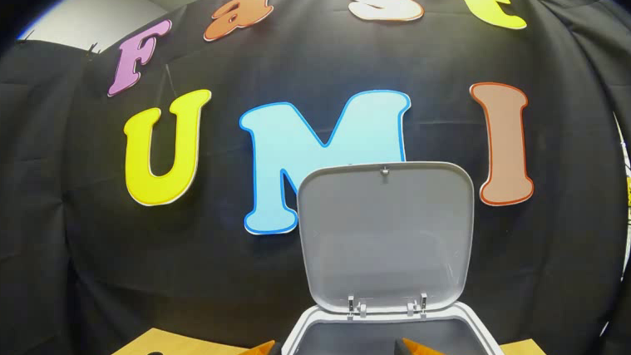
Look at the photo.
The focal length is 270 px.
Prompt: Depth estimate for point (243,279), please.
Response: 52.4 cm

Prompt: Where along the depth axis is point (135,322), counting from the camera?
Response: 57.3 cm

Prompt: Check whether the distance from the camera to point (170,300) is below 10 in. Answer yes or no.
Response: no

